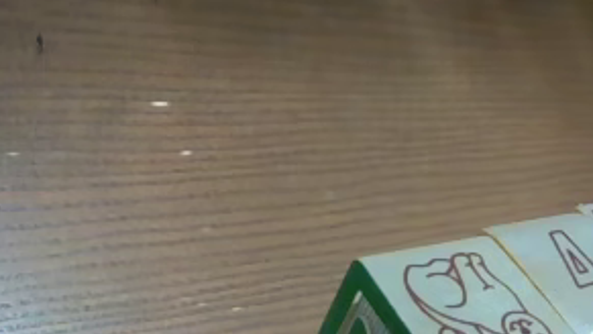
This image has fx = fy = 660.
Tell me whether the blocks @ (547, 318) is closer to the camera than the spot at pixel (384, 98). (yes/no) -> yes
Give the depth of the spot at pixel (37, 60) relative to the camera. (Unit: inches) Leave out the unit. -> 7.6
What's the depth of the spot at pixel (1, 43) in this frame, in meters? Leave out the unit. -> 0.187
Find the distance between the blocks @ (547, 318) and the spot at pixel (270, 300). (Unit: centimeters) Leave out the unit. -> 14.8
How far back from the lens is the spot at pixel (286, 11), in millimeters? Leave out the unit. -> 231
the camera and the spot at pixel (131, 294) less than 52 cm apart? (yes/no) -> yes
